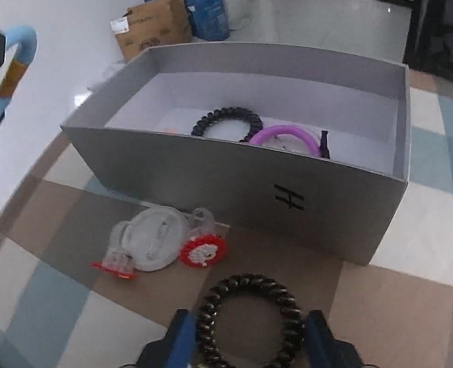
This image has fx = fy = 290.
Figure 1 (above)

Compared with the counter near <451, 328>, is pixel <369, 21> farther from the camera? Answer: yep
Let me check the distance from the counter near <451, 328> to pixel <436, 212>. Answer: 6.9 centimeters
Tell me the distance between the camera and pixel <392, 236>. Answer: 13.2 centimeters
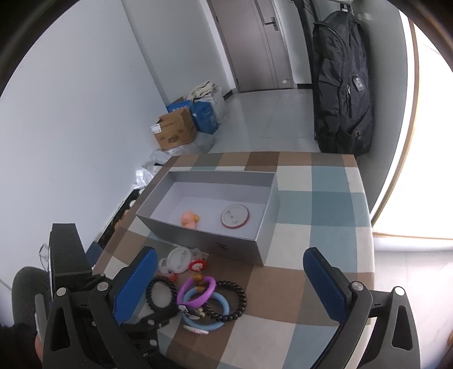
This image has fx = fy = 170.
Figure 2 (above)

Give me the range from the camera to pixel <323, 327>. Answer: 12.3 centimeters
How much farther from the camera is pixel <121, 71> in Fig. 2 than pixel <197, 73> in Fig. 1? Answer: 57.1 centimeters
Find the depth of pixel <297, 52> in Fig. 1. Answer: 16.0 centimeters
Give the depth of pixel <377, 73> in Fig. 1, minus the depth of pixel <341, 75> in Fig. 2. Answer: -12.2 centimeters
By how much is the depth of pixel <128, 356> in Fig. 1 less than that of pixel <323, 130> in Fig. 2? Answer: 31.3 centimeters
